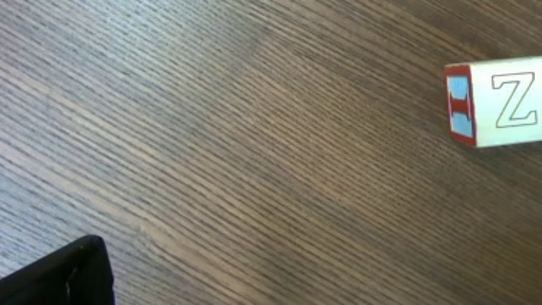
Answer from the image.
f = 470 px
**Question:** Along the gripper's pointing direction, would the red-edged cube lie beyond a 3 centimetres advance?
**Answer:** yes

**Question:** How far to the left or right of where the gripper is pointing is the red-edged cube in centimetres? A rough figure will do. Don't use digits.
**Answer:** right: six centimetres

